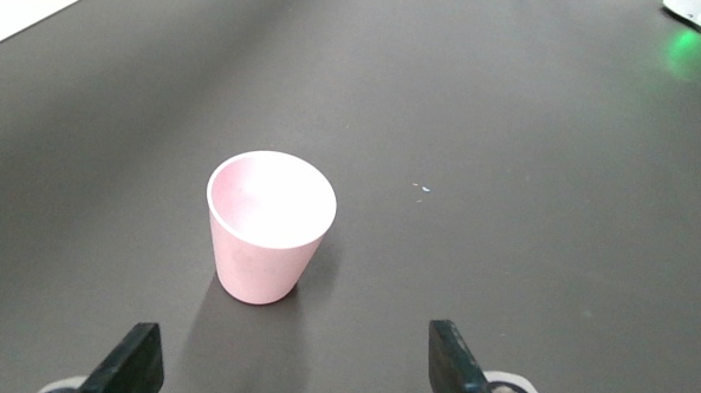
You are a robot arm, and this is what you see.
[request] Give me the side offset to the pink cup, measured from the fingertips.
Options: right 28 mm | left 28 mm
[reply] left 28 mm
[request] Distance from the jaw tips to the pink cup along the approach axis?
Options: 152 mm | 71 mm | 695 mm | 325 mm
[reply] 152 mm
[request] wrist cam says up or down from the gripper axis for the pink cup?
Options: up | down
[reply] up
